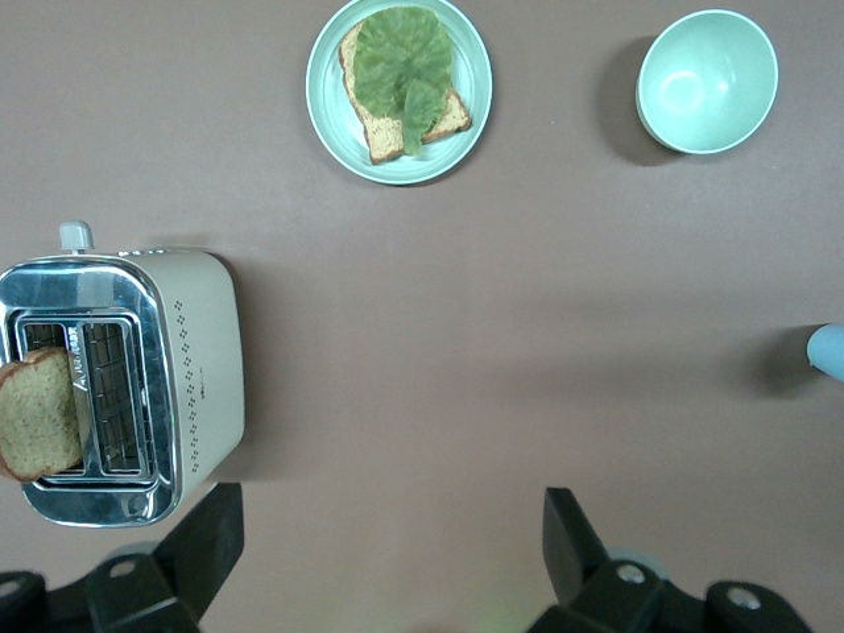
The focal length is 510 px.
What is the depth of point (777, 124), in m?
0.556
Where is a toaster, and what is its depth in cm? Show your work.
Position in the image: (141, 319)
Endpoints: (121, 252), (121, 526)
Apparent span = 526 - 252 = 274 px
True span ≈ 25.4 cm
Depth = focal length * true span / apparent span = 510 * 25.4 / 274 = 47.3 cm
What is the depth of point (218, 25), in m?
0.560
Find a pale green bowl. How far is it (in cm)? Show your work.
Position in the image: (707, 78)
Endpoints: (643, 60), (772, 103)
Apparent span = sqrt((772 - 643)^2 + (103 - 60)^2) = 136 px
True span ≈ 13.5 cm
Depth = focal length * true span / apparent span = 510 * 13.5 / 136 = 50.6 cm
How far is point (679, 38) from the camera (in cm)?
52.1
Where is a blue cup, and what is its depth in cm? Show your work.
Position in the image: (824, 348)
Endpoints: (825, 326), (825, 372)
Apparent span = 372 - 326 = 46 px
True span ≈ 5.4 cm
Depth = focal length * true span / apparent span = 510 * 5.4 / 46 = 59.9 cm
